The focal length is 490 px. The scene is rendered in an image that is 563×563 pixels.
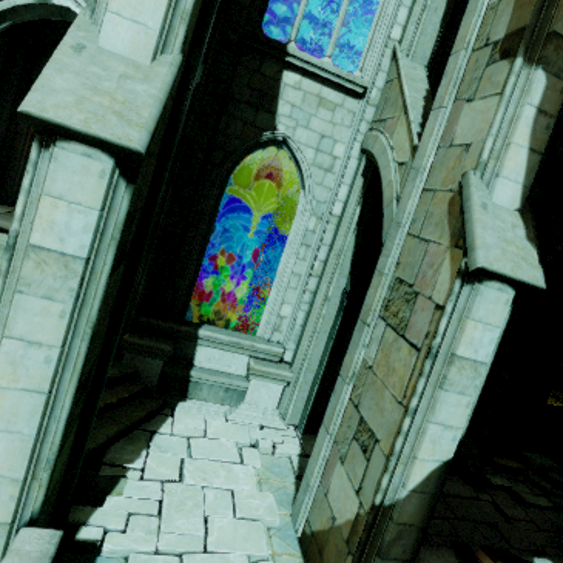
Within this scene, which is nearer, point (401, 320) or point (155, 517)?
point (401, 320)

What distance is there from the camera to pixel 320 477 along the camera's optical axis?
304 inches

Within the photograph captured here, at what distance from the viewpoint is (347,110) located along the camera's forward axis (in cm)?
1053

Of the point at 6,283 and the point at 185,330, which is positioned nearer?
the point at 6,283

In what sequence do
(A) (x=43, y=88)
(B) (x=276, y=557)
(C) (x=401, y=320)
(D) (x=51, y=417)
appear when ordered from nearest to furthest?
1. (A) (x=43, y=88)
2. (D) (x=51, y=417)
3. (C) (x=401, y=320)
4. (B) (x=276, y=557)

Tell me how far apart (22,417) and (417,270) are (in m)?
4.59

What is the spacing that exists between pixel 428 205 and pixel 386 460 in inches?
134

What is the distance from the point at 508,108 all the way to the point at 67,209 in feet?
15.3

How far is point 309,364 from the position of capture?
436 inches

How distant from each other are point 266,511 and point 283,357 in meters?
3.79

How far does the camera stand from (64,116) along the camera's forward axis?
13.5 feet

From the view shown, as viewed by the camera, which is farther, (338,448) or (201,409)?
(201,409)

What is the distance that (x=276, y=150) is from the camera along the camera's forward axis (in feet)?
60.7

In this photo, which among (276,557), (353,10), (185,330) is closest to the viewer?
(276,557)

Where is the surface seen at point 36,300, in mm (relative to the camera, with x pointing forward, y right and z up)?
(4553, -2020, -148)

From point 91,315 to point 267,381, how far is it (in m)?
6.57

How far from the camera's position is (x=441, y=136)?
6784mm

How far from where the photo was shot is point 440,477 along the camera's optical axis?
5.59 meters

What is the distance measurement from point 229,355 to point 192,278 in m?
1.86

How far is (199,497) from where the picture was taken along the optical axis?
26.6 ft

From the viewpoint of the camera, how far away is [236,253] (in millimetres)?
19177

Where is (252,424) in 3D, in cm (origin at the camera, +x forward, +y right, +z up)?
(1083, -54, -305)

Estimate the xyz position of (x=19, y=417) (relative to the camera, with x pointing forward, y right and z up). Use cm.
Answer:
(476, -224, -118)
